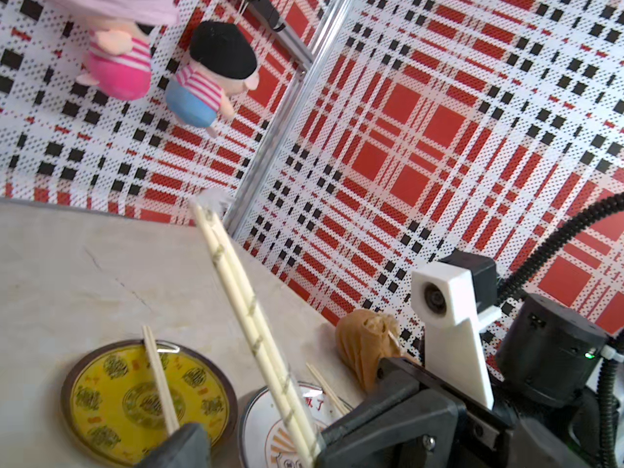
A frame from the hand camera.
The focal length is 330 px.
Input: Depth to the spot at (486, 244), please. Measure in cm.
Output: It's roughly 64.6 cm from the lens.
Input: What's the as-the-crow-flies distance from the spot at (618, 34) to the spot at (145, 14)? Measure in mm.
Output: roughly 792 mm
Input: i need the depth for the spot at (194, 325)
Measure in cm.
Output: Its depth is about 47.9 cm.
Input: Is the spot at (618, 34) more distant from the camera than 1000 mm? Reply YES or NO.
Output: NO.
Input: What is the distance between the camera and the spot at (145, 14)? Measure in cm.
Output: Roughly 22.2 cm.
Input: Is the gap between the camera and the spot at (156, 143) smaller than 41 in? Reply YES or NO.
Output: YES.
